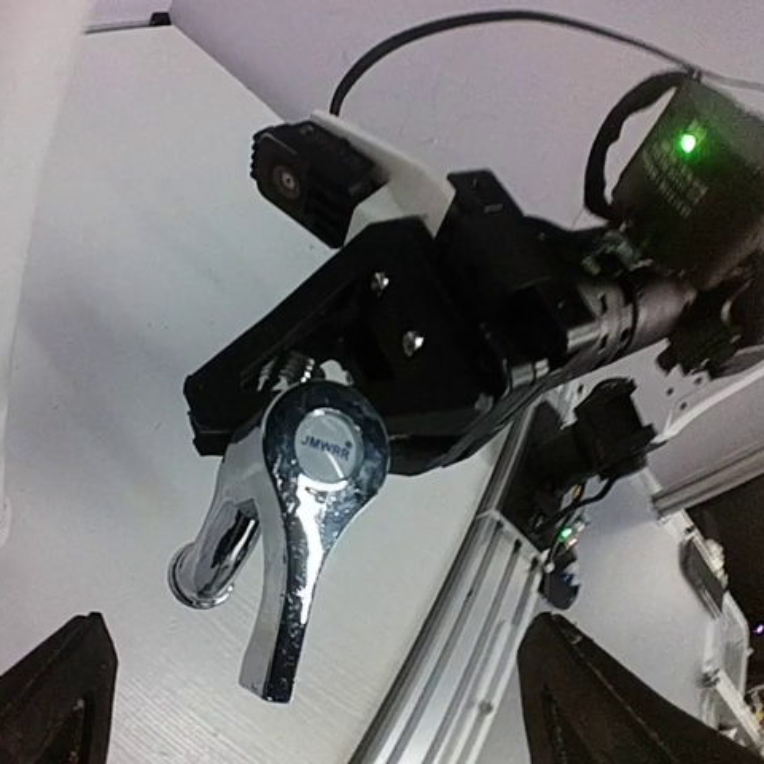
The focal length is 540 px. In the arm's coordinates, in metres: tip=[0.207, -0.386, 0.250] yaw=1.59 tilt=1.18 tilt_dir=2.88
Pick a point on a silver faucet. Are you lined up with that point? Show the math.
Silver faucet: pixel (325, 454)
Spot straight below the gripper: (304, 651)
Gap right in the image ≈ -0.005 m (measured parallel to the ground, though from here the point appears right of the landing spot)
Gap up in the image ≈ 0.037 m
Image right, in the arm's axes = (cos(yaw), sin(yaw)) = (cos(1.59), sin(1.59)) = (-0.019, 1.000)
Image up, in the arm's axes = (-sin(yaw), cos(yaw)) = (-1.000, -0.019)
Move = gap right · image right + gap up · image up = -0.005 · (-0.019, 1.000) + 0.037 · (-1.000, -0.019) = (-0.037, -0.006) m
New position = tip + move = (0.207, -0.386) + (-0.037, -0.006) = (0.170, -0.392) m
Distance to move = √((-0.037)² + (-0.006)²) = 0.037 m
Lined up (within 0.02 m)? 0.037 ≥ 0.02, so no
